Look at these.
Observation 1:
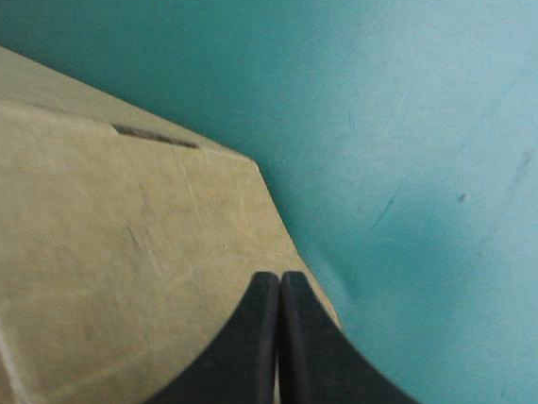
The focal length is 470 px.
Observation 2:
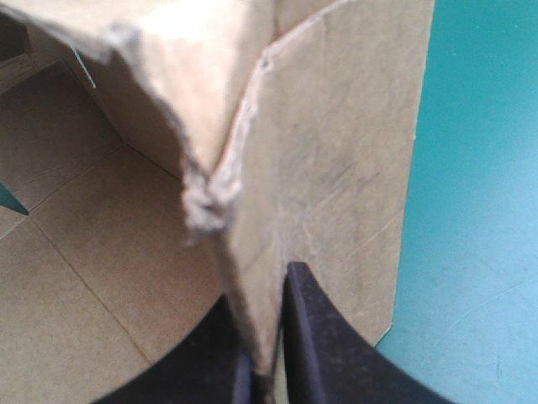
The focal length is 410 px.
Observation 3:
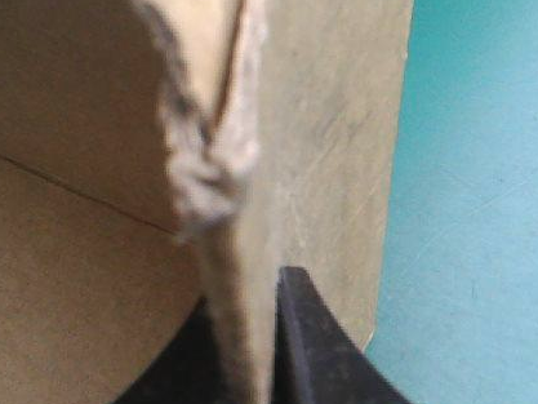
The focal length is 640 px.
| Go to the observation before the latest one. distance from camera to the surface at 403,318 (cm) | 22 |
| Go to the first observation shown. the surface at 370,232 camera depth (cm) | 27 |
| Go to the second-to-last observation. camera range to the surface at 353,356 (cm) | 7 |
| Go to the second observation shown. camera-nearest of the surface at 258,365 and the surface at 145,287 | surface at 258,365 |
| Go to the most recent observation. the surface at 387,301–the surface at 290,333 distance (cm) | 19 |
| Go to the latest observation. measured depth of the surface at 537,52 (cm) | 33 |
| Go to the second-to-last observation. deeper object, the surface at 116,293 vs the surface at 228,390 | surface at 116,293 |
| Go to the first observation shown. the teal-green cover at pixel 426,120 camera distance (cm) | 26 |
